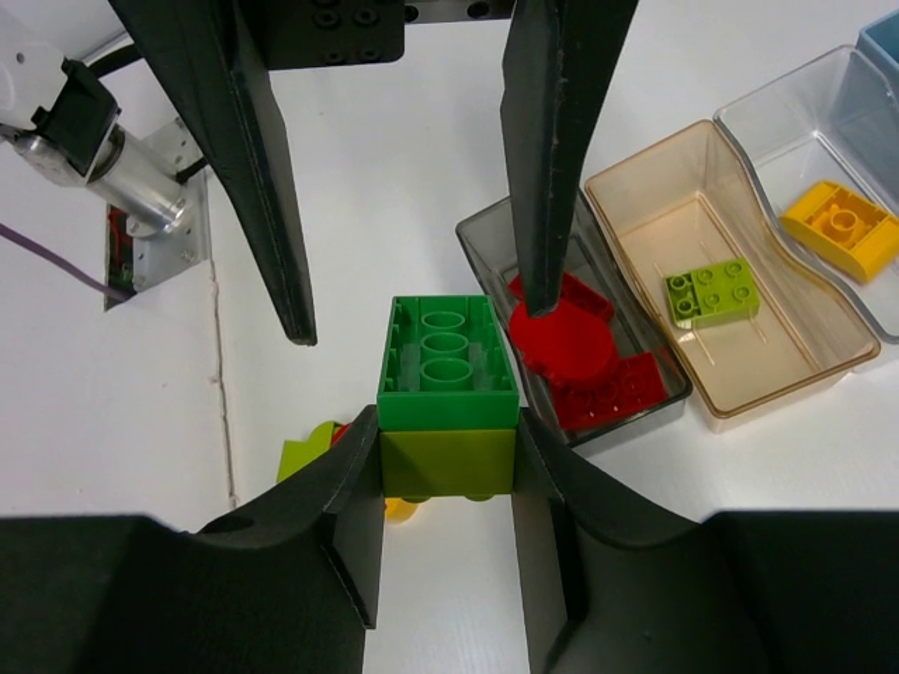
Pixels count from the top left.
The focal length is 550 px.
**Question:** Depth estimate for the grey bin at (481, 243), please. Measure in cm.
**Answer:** 37.1 cm from the camera.

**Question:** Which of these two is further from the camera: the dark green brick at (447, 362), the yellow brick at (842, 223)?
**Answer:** The yellow brick is farther.

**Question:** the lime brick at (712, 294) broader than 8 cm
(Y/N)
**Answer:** N

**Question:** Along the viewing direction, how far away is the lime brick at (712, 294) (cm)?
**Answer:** The depth is 32.3 cm.

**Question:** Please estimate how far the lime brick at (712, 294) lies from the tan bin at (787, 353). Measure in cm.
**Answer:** I'd say 5.6 cm.

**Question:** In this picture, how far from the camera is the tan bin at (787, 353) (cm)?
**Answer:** Maybe 32.1 cm.

